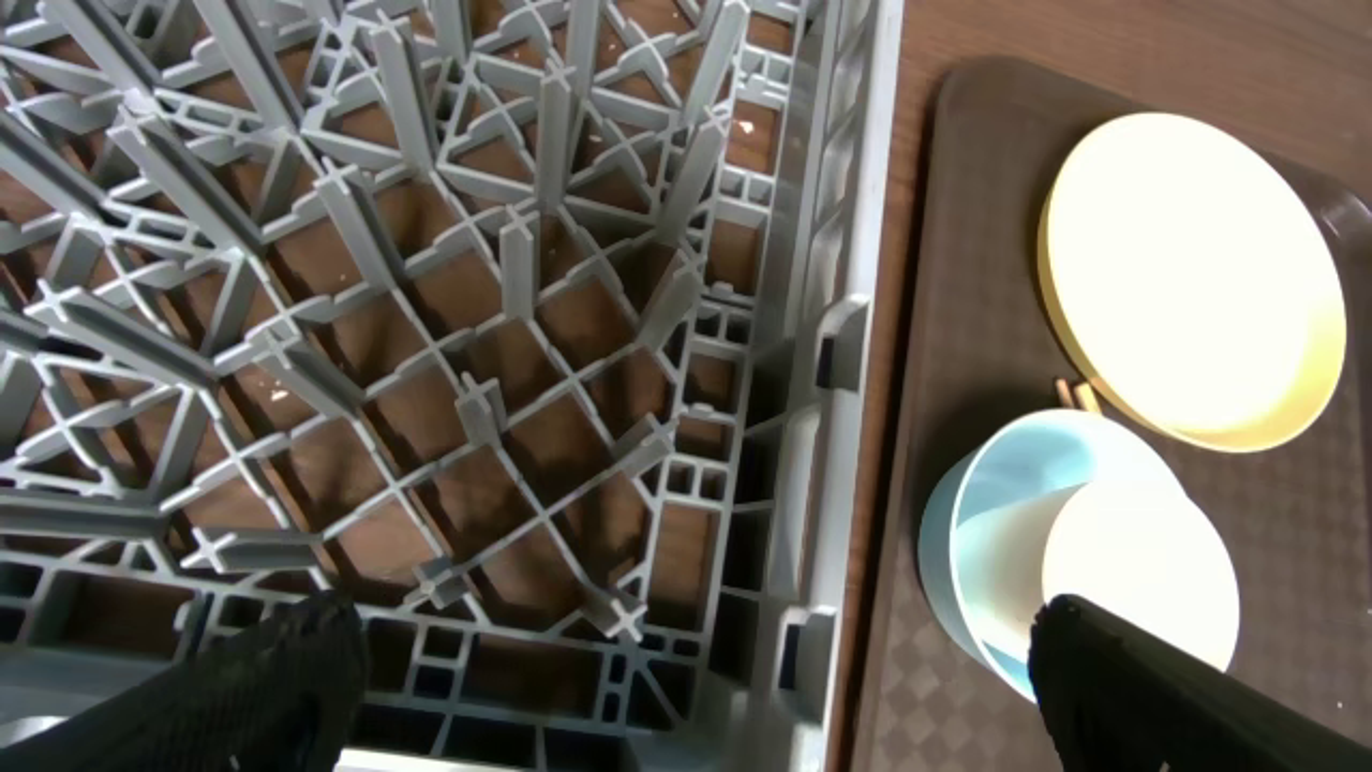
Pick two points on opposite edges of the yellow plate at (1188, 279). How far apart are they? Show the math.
Actual span ≈ 18.1 cm
Edges: (1079, 146), (1304, 427)
Span in pixels = √((1304 - 1079)² + (427 - 146)²) = 360 px
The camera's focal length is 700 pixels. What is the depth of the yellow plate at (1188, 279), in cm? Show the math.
Depth = focal length · actual span / span in pixels = 700 · 18.1 / 360 = 35.2 cm
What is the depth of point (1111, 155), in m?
0.37
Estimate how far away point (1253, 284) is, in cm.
38.2
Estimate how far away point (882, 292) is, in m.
0.34
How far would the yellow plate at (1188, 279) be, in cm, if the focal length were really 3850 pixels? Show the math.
Depth = focal length · actual span / span in pixels = 3850 · 18.1 / 360 = 193.6 cm
